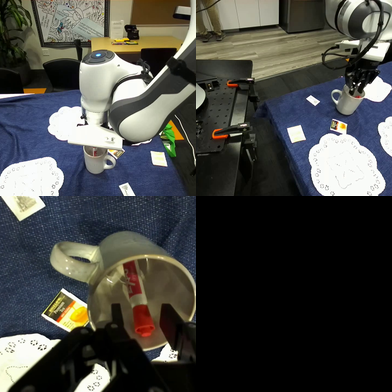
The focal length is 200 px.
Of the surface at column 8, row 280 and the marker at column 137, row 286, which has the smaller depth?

The marker at column 137, row 286 is nearer the lens.

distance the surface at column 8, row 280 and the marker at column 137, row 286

Around 17.9 cm, point to point.

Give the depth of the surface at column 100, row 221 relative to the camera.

23.7 cm from the camera.

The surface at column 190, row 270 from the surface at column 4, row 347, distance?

29.9 cm or so.

